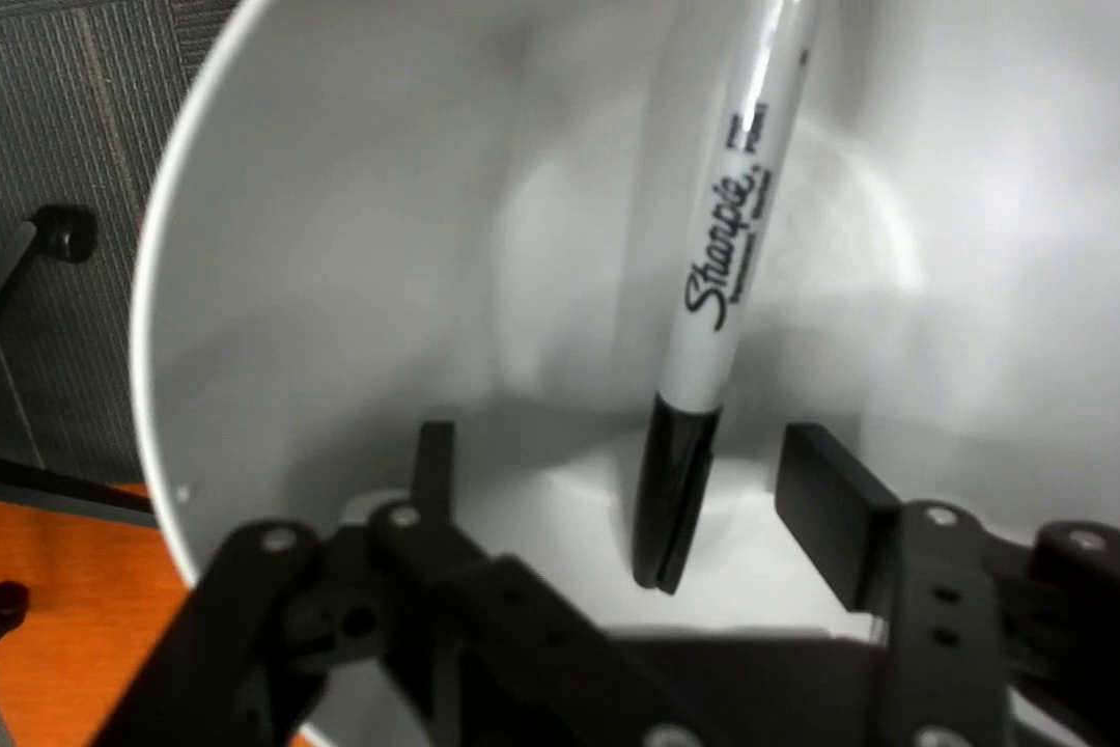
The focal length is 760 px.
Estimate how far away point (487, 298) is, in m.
0.170
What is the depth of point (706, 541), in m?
0.185
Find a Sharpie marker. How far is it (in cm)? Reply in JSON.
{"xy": [720, 280], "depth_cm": 13.8}
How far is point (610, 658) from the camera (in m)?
0.081
